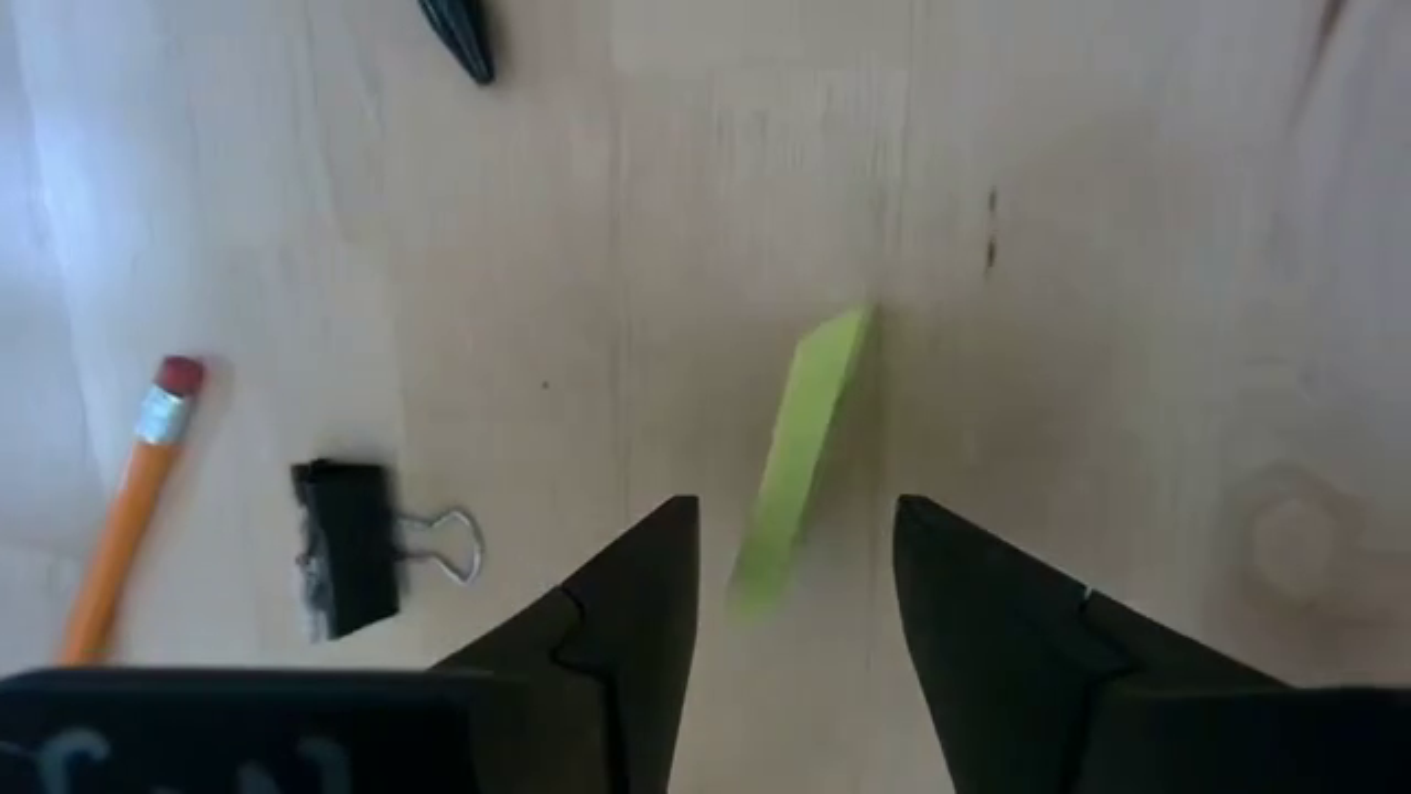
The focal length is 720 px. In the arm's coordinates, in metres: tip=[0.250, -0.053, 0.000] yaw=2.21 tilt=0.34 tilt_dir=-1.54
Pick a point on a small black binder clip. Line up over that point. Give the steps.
Small black binder clip: at (351, 548)
Going straight down, the gripper lands at: (785, 515)
Error right in the image ≈ -0.087 m
Error up in the image ≈ -0.014 m
Image right, in the arm's axes = (cos(yaw), sin(yaw)) = (cos(2.21), sin(2.21)) = (-0.597, 0.803)
Image up, in the arm's axes = (-sin(yaw), cos(yaw)) = (-0.803, -0.597)
Move = error right × image right + error up × image up = -0.087 × (-0.597, 0.803) + (-0.014) × (-0.803, -0.597) = (0.063, -0.062) m
Target = tip + move = (0.250, -0.053) + (0.063, -0.062) = (0.313, -0.115) m
Length of the move = √(0.063² + (-0.062)²) = 0.088 m
Lined up before the move (within 0.02 m)? 0.088 ≥ 0.02, so no
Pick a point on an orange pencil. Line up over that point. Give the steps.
Orange pencil: at (133, 508)
Going straight down, the gripper lands at: (785, 515)
Error right in the image ≈ -0.153 m
Error up in the image ≈ -0.012 m
Image right, in the arm's axes = (cos(yaw), sin(yaw)) = (cos(2.21), sin(2.21)) = (-0.597, 0.803)
Image up, in the arm's axes = (-sin(yaw), cos(yaw)) = (-0.803, -0.597)
Move = error right × image right + error up × image up = -0.153 × (-0.597, 0.803) + (-0.012) × (-0.803, -0.597) = (0.101, -0.116) m
Target = tip + move = (0.250, -0.053) + (0.101, -0.116) = (0.351, -0.169) m
Length of the move = √(0.101² + (-0.116)²) = 0.154 m
Lined up before the move (within 0.02 m)? 0.154 ≥ 0.02, so no
